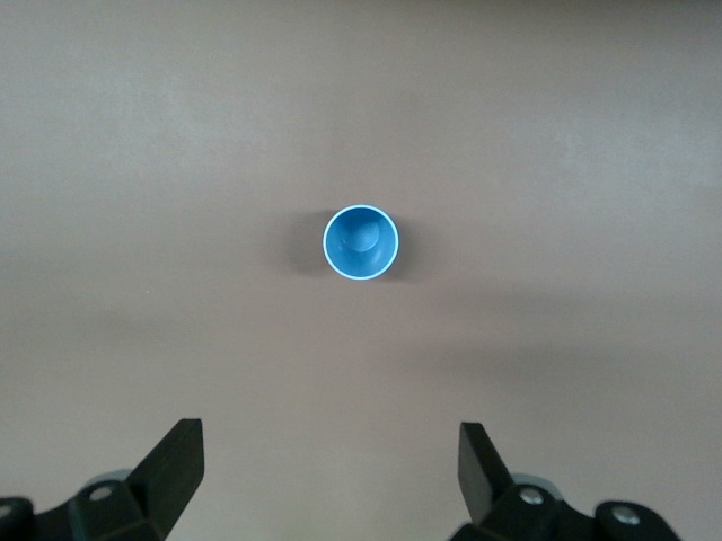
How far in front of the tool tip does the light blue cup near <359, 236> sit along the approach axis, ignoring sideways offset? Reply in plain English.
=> 404 millimeters.
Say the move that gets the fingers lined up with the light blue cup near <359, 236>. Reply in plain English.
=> Move the gripper 9 millimeters to the right and 60 millimeters up.
